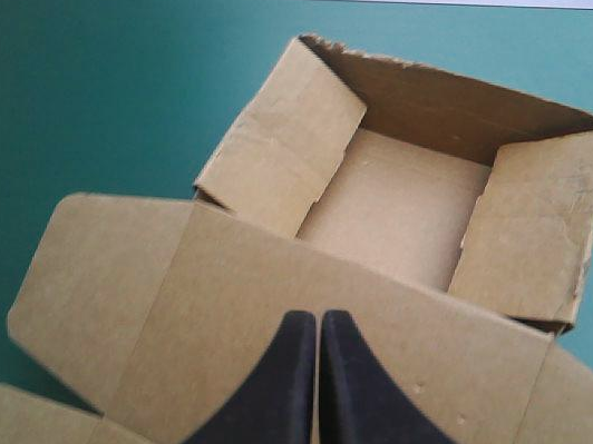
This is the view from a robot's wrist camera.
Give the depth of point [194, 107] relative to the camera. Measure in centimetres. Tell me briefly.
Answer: Approximately 59.4 centimetres.
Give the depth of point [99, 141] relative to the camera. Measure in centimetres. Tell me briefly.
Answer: Approximately 58.2 centimetres.
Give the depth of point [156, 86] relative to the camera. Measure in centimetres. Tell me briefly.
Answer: Approximately 61.1 centimetres.
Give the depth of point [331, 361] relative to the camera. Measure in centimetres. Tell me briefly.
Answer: Approximately 9.7 centimetres.
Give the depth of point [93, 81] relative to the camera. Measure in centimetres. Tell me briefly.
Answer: Approximately 62.0 centimetres.
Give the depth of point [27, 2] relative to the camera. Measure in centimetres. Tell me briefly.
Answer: Approximately 68.4 centimetres.
